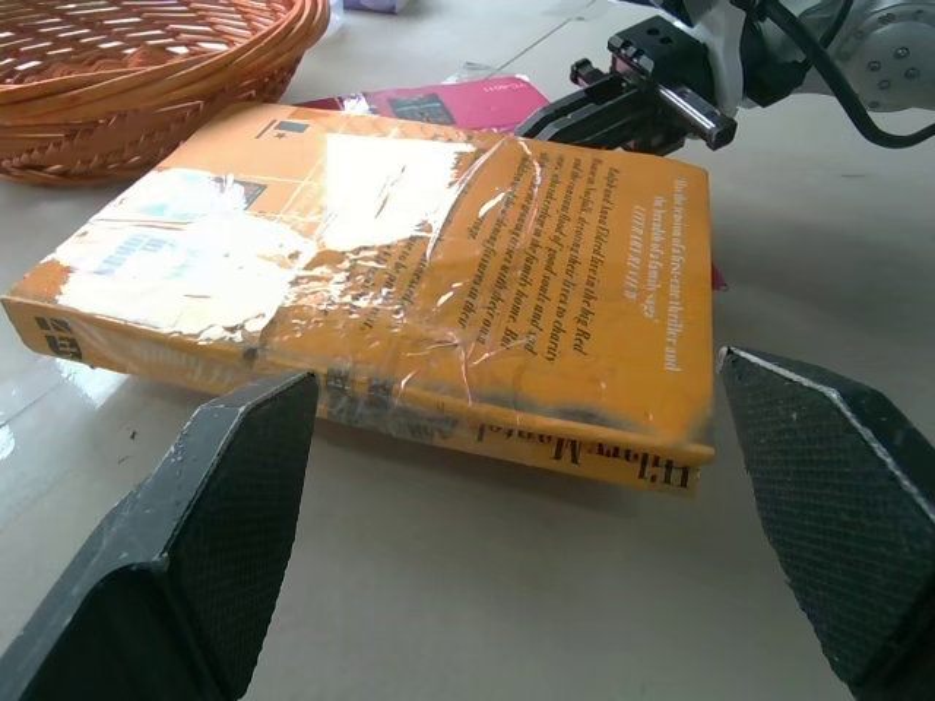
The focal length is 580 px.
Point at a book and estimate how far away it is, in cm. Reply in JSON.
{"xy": [494, 295], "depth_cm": 18.7}
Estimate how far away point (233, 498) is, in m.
0.068
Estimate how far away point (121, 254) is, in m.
0.201
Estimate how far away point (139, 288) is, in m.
0.189
